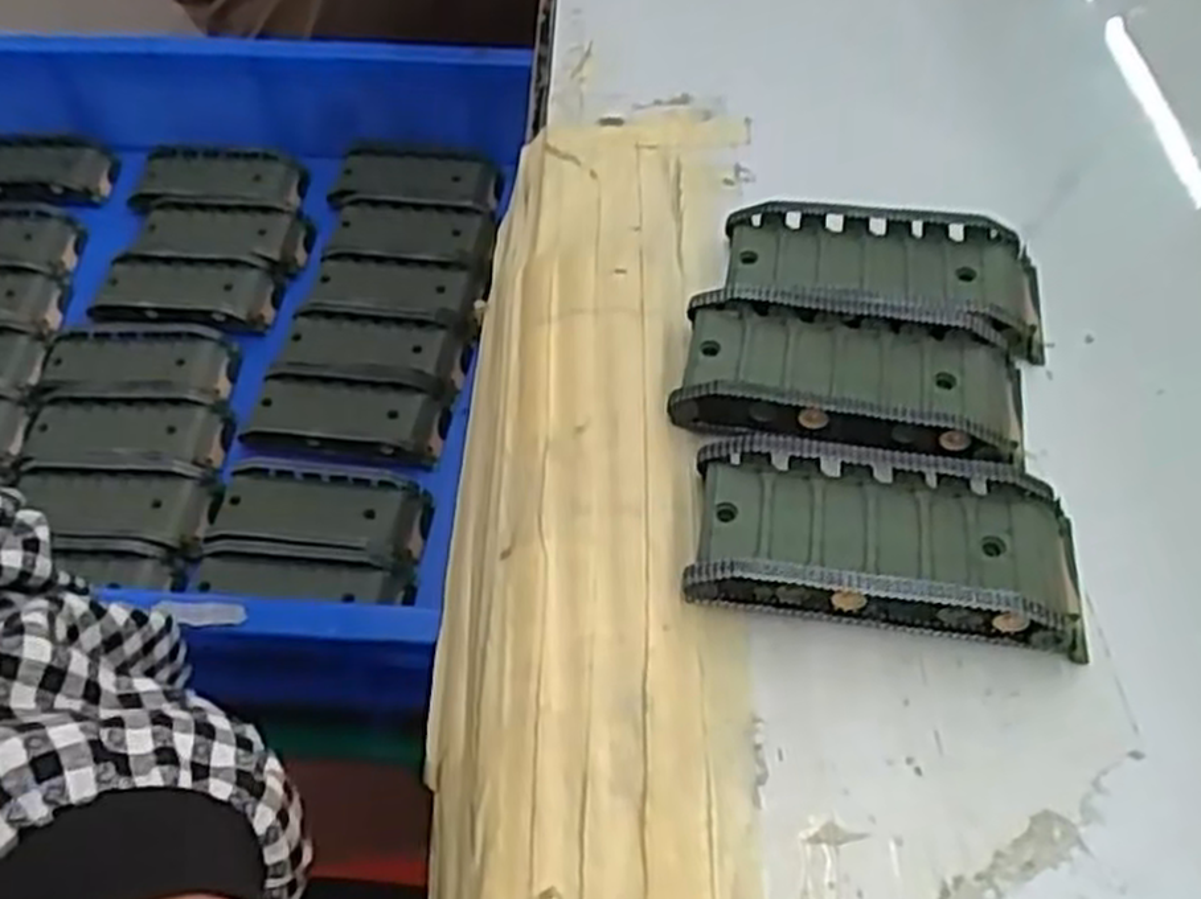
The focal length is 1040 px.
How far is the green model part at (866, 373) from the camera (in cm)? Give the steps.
Edge pixels: (684, 366), (1021, 401)
Actual span ≈ 9.5 cm
Span in pixels = √((1021 - 684)² + (401 - 366)²) = 339 px
Distance = focal length · actual span / span in pixels = 1040 · 9.5 / 339 = 29.1 cm
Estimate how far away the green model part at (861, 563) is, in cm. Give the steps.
Edge pixels: (701, 506), (1078, 569)
Actual span ≈ 9.6 cm
Span in pixels = √((1078 - 701)² + (569 - 506)²) = 382 px
Distance = focal length · actual span / span in pixels = 1040 · 9.6 / 382 = 26.1 cm
